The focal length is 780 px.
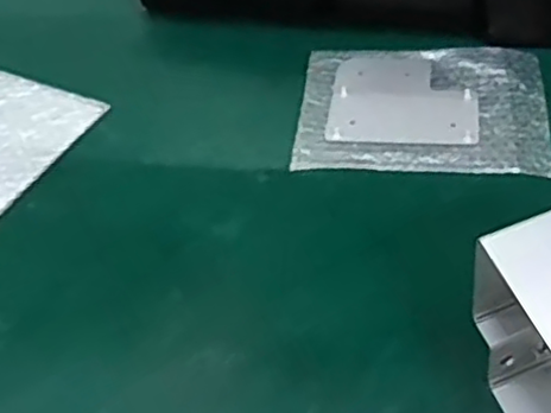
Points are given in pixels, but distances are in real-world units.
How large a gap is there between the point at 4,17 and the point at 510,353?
0.638 m

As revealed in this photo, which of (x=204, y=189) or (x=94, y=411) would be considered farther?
(x=204, y=189)

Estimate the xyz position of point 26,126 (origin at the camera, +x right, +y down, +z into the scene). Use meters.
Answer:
(-0.219, -0.074, 0.743)

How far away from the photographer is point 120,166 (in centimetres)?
70.7

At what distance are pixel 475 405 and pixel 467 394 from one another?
1.0 cm

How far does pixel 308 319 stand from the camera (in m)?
0.580

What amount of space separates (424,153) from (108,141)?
283 millimetres

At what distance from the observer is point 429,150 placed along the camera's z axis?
2.161 ft

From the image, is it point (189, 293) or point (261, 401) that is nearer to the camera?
point (261, 401)

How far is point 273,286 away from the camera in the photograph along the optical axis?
599 millimetres

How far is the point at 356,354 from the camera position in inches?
22.13

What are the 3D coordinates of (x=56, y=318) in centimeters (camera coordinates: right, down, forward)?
(-15.4, 7.8, 61.3)

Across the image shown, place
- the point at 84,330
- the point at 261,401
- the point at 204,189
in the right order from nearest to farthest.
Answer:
1. the point at 261,401
2. the point at 84,330
3. the point at 204,189

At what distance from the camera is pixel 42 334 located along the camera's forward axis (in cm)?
60.7

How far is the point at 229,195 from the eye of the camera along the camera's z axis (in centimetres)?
66.8

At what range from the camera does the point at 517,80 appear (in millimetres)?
694

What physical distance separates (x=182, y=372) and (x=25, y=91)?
34.7 cm

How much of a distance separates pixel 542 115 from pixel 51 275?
0.422 m

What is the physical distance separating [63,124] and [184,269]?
209 millimetres

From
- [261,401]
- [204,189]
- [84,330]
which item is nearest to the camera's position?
[261,401]

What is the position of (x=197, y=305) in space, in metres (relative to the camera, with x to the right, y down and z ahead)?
(-0.054, 0.070, 0.596)

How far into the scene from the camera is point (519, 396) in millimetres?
504

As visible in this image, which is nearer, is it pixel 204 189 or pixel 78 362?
pixel 78 362
